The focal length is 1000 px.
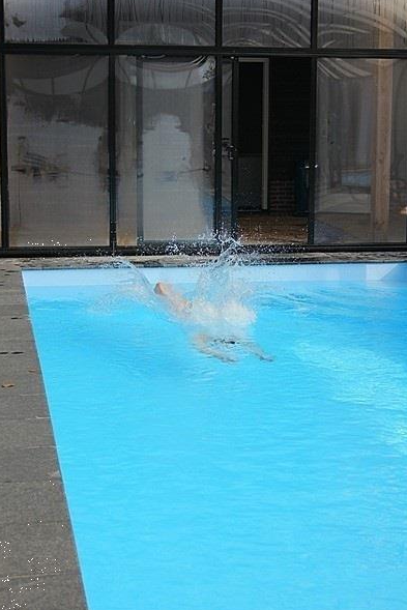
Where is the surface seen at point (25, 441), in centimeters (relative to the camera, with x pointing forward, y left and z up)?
(354, 63, -48)

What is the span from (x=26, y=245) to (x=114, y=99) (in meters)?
1.65

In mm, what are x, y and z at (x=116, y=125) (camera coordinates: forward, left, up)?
(9687, 843, 1737)

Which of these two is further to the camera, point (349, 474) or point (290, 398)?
point (290, 398)

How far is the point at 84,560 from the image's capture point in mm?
3165

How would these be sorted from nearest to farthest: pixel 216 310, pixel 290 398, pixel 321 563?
pixel 321 563
pixel 290 398
pixel 216 310

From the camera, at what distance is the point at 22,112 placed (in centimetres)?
951

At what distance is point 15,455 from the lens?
3.39m

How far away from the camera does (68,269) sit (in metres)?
8.91

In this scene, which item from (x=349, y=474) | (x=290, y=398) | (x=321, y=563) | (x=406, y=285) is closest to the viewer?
(x=321, y=563)

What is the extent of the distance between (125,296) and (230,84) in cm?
271

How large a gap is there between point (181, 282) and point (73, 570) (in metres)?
6.61

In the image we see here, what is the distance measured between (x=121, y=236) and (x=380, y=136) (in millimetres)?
2814

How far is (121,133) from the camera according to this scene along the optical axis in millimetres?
9726

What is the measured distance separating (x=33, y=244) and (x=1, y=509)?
7.03 m

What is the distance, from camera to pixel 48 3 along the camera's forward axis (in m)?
9.37

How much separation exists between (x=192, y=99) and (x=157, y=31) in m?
0.72

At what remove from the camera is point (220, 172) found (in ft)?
32.7

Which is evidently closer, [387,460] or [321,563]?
[321,563]

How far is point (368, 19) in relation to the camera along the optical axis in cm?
992

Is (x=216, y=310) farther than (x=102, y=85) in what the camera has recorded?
No

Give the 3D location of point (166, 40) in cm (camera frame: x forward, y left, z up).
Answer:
(959, 36, 254)

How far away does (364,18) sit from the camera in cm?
990
